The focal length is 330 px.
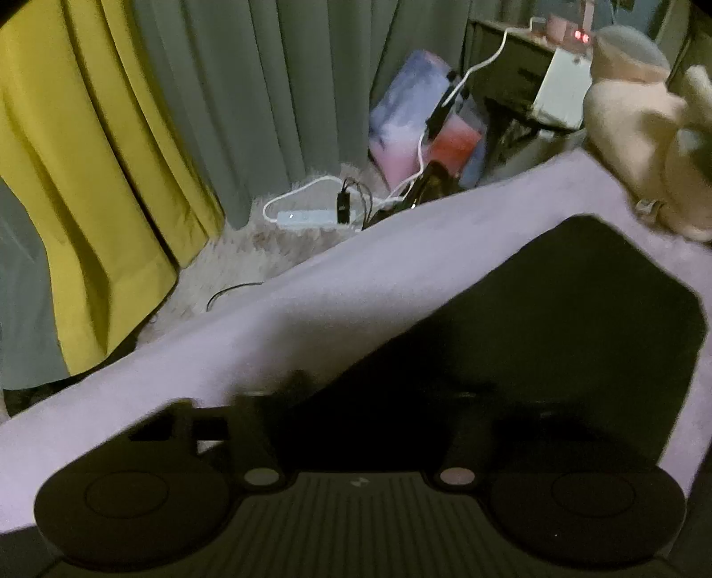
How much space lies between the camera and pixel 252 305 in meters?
0.212

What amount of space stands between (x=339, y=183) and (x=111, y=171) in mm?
660

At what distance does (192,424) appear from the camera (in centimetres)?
7.5

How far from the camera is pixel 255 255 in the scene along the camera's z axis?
87.6 centimetres

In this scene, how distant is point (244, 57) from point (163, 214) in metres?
0.364

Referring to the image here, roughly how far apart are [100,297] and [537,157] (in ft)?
3.162

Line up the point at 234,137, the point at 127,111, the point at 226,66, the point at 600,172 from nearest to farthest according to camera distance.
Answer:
the point at 600,172
the point at 127,111
the point at 226,66
the point at 234,137

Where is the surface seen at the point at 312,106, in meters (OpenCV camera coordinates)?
(-0.105, -0.448, 0.673)

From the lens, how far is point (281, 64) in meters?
0.542

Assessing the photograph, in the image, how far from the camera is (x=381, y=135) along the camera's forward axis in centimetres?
87.2

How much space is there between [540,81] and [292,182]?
761mm

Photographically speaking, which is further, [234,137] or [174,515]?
[234,137]

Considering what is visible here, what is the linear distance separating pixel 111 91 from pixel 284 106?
1.229ft

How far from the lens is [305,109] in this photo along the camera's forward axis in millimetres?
671

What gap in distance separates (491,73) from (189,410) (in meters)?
1.005

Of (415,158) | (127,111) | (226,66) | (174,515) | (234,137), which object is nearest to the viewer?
(174,515)

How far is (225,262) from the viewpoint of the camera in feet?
2.848

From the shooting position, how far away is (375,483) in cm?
5.6

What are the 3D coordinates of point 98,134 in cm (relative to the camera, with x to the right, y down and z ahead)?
(-42.7, -27.2, 37.0)

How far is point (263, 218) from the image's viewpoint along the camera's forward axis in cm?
93.1

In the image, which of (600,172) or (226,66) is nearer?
(600,172)

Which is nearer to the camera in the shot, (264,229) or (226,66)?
(226,66)

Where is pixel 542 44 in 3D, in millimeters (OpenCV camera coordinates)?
(480, -663, 564)
